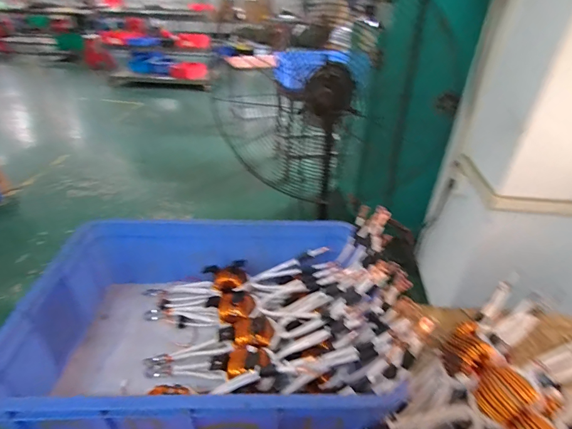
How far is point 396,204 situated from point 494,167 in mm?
930

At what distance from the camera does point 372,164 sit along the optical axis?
209.9 cm

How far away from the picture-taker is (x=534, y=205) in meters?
1.192

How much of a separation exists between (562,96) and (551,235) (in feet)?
1.434

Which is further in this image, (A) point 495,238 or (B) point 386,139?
(B) point 386,139

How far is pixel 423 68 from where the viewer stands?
173.3cm

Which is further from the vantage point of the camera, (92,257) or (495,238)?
(495,238)

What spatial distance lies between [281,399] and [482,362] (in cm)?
34.0

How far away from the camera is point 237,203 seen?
2442mm

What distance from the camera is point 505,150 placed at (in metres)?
1.200

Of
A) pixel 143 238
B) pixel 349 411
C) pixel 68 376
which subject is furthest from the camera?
pixel 143 238

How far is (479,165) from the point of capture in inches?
50.96

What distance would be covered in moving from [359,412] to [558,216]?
42.13 inches

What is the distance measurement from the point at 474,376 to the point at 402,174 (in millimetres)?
1601

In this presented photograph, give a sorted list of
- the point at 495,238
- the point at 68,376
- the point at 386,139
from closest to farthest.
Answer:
the point at 68,376, the point at 495,238, the point at 386,139

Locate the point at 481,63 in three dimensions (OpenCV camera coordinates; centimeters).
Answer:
(78.3, -60.3, 141.9)

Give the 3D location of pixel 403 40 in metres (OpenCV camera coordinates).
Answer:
(0.590, -0.874, 1.784)

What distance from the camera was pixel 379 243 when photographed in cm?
65.6

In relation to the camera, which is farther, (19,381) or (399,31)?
(399,31)

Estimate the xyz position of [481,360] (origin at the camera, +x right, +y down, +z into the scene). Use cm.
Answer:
(31.8, 23.8, 57.9)

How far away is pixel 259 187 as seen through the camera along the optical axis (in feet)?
7.924

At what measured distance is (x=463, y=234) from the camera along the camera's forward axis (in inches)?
55.56

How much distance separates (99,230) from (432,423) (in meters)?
0.746
